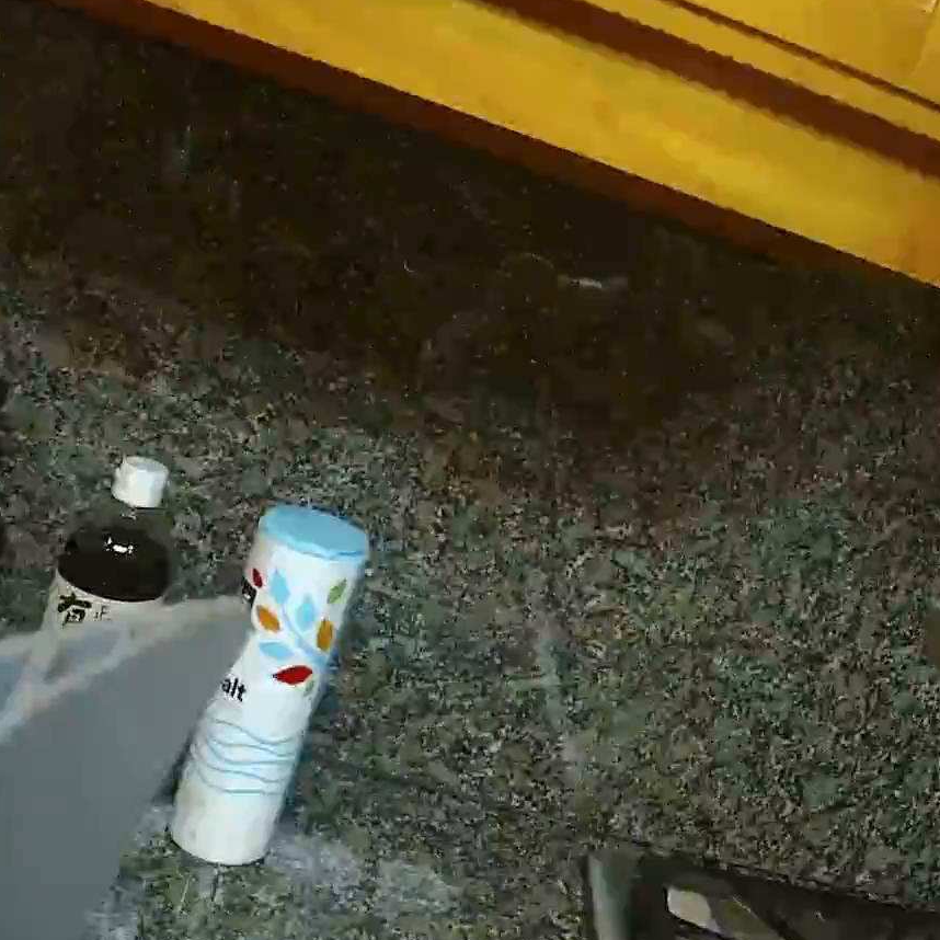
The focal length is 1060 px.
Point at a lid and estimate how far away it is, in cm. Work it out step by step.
Location: (305, 530)
Edge pixels: (264, 513), (366, 553)
Size in the image = sqrt((366 - 264)**2 + (553 - 513)**2) = 110 px
Physical size ~ 6.5 cm
Depth = focal length * physical size / size in the image = 1060 * 6.5 / 110 = 62.6 cm
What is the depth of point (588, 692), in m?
0.788
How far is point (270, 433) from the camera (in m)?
0.733
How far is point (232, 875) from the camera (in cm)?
61.0
